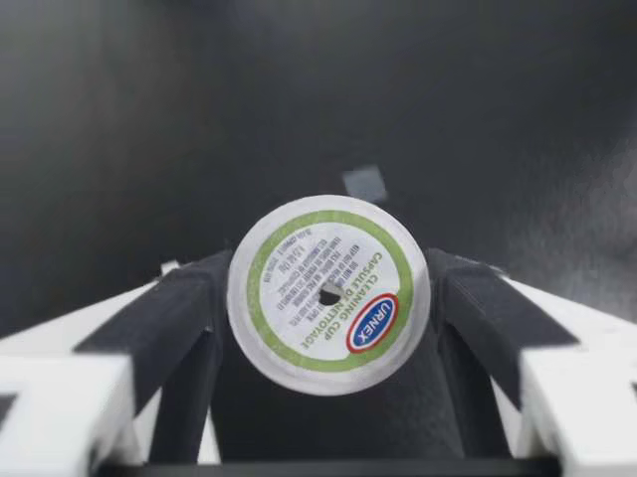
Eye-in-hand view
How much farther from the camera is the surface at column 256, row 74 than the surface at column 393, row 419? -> 6.8 cm
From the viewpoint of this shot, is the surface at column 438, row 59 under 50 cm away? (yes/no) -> yes
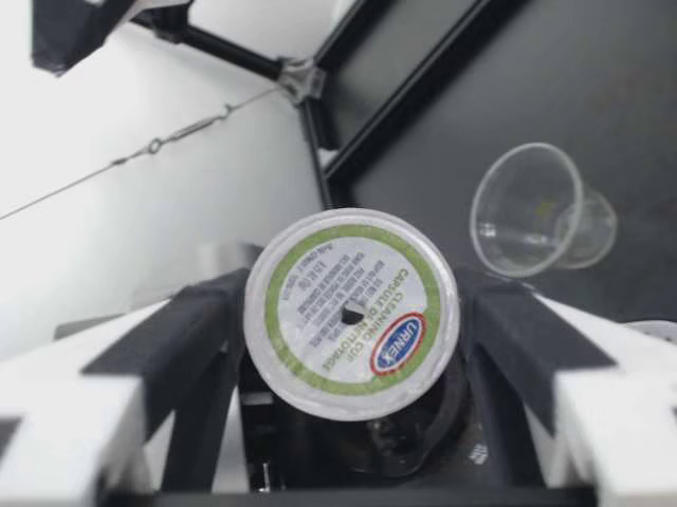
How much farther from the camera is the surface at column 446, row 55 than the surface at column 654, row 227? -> 17.4 cm
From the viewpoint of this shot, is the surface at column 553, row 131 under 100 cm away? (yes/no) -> yes
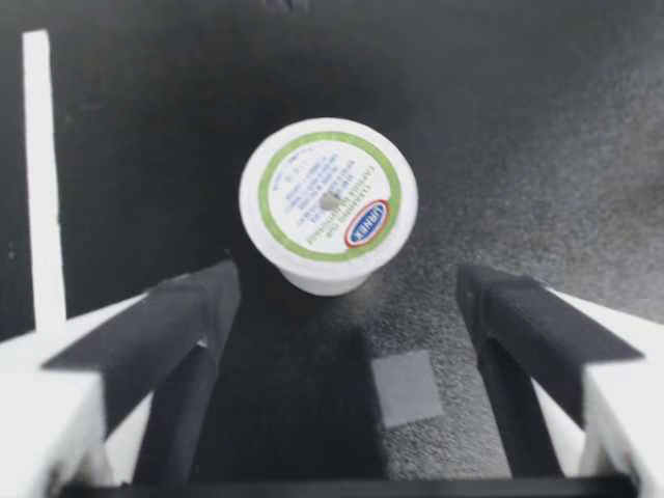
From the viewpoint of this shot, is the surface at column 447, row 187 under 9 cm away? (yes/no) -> no
